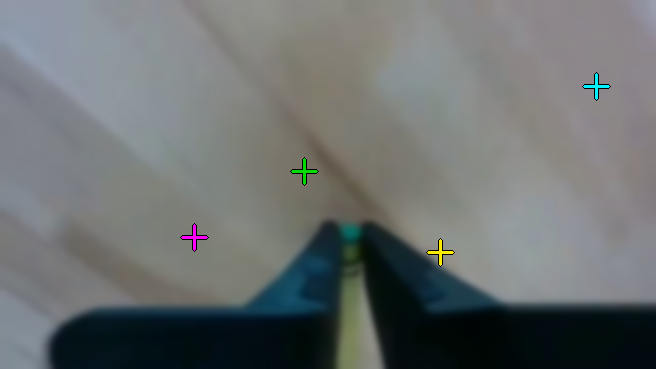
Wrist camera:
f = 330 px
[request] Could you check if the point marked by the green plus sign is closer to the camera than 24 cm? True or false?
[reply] true
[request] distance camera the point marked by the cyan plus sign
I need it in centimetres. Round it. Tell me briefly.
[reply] About 10 cm.
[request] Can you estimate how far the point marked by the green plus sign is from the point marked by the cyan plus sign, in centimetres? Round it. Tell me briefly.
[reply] Roughly 9 cm.
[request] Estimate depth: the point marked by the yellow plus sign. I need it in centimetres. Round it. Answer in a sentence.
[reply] It's roughly 12 cm from the lens.
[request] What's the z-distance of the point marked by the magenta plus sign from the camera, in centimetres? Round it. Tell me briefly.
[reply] Close to 12 cm.
